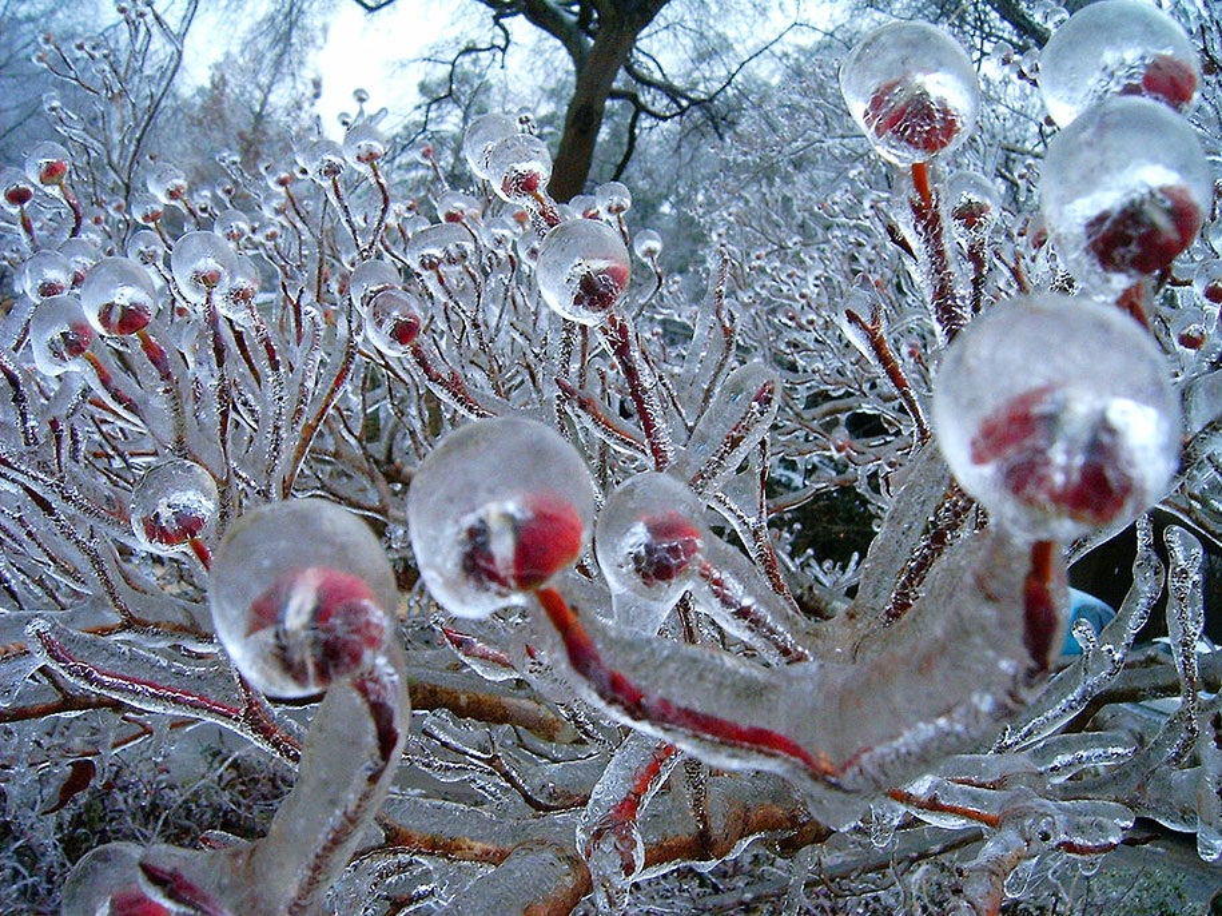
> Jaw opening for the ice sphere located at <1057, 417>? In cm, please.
2 cm
